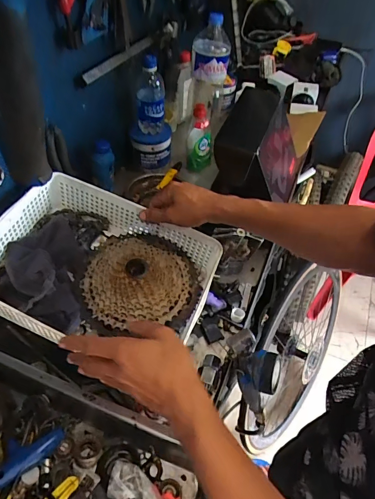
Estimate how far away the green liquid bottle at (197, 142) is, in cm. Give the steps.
Edges: (200, 103), (198, 172)
True span: about 17.5 cm
Apparent span = sqrt((200 - 198)^2 + (172 - 103)^2) = 69 px
Focal length: about 360 px
Depth = focal length * true span / apparent span = 360 * 17.5 / 69 = 91.3 cm
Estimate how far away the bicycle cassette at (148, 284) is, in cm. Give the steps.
Edges: (80, 287), (201, 287)
True span: about 19.2 cm
Apparent span = 201 - 80 = 121 px
Depth = focal length * true span / apparent span = 360 * 19.2 / 121 = 57.1 cm
